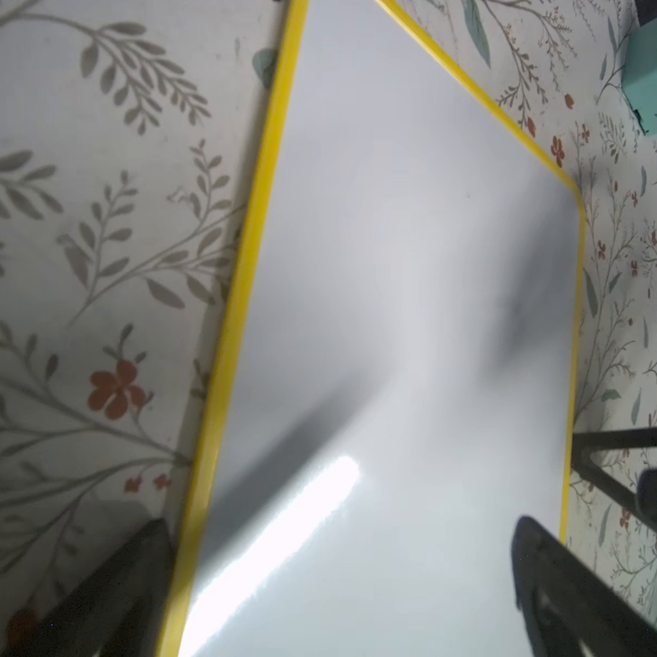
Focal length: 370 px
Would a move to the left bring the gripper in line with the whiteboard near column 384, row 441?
no

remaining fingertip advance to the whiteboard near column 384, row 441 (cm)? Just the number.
4.3

